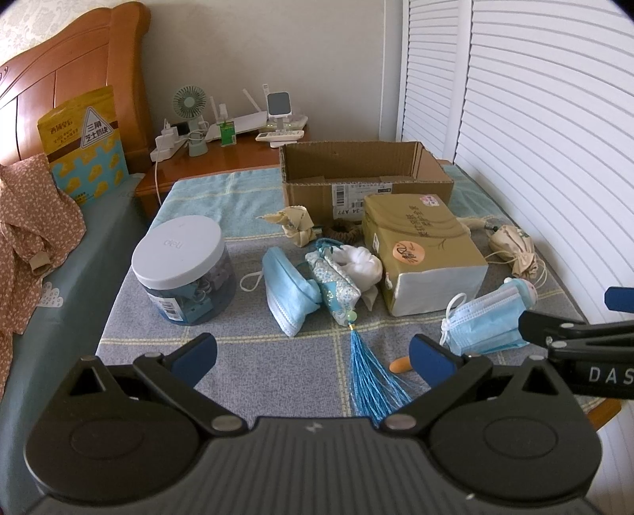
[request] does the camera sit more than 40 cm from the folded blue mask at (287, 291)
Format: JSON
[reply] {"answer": false}
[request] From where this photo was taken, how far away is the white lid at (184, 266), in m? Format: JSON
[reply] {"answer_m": 0.246}
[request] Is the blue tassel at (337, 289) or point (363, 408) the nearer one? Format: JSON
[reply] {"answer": "point (363, 408)"}
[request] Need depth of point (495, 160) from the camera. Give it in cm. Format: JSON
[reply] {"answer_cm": 43.8}
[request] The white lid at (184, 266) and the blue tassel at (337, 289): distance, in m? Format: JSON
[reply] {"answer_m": 0.138}
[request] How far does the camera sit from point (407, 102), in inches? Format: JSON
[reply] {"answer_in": 33.7}
